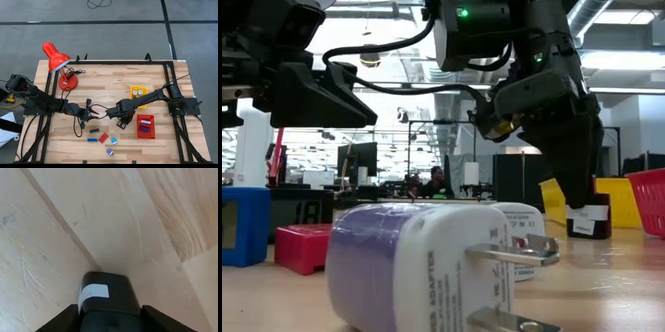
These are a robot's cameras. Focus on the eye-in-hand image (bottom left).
fingertip move to the black plug adapter at 106,305: Left by 0.3 cm, up by 1.0 cm, back by 1.0 cm.
